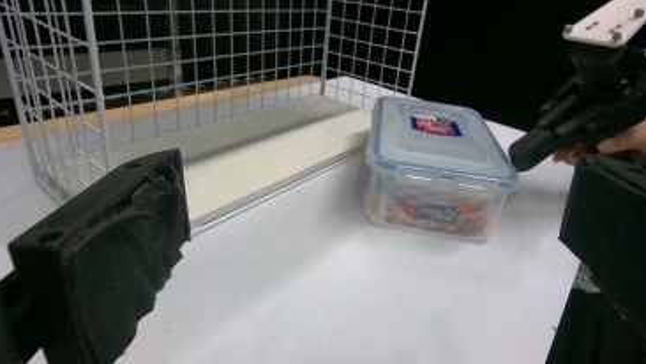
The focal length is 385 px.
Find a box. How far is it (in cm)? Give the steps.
Position in the image: (436, 166)
Edge pixels: (366, 155), (514, 183)
Size in pixels = √((514 − 366)² + (183 − 155)²) = 151 px
Actual size ≈ 12.1 cm
Depth = focal length × actual size / size in pixels = 385 × 12.1 / 151 = 30.9 cm
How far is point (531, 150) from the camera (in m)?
0.333
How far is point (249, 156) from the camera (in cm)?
41.4
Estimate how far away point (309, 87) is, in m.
0.700
